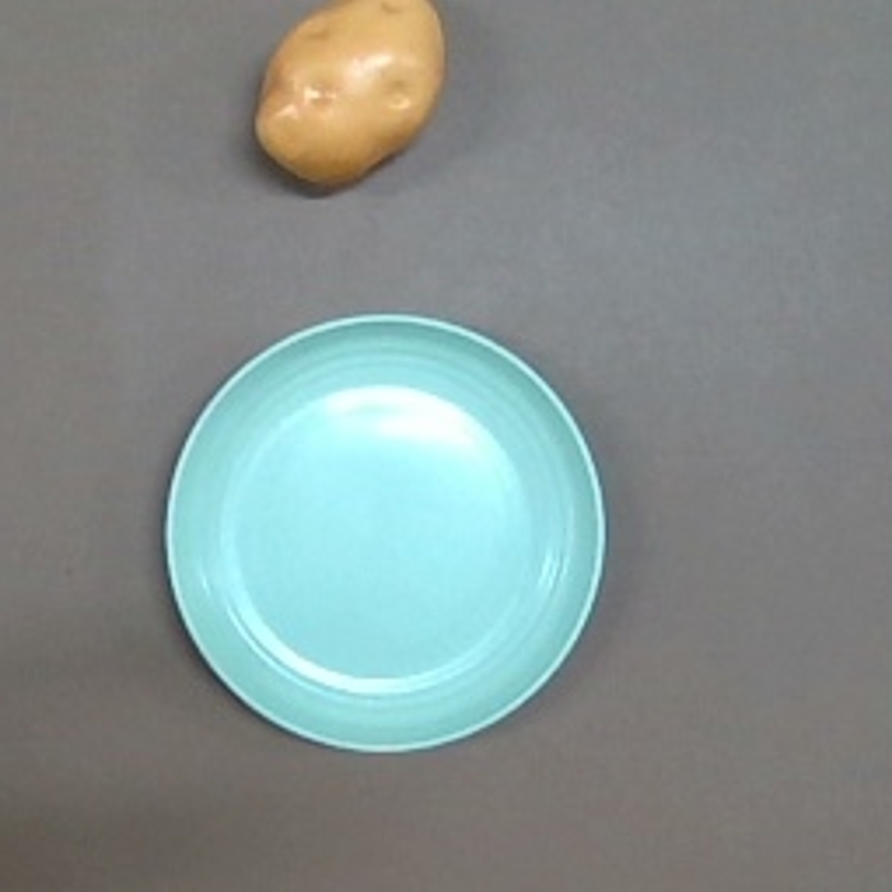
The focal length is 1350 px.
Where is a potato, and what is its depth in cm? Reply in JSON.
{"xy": [351, 85], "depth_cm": 55.8}
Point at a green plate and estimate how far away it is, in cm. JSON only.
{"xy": [383, 491], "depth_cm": 62.2}
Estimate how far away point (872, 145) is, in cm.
61.3
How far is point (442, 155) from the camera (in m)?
0.61
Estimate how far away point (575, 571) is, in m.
0.62
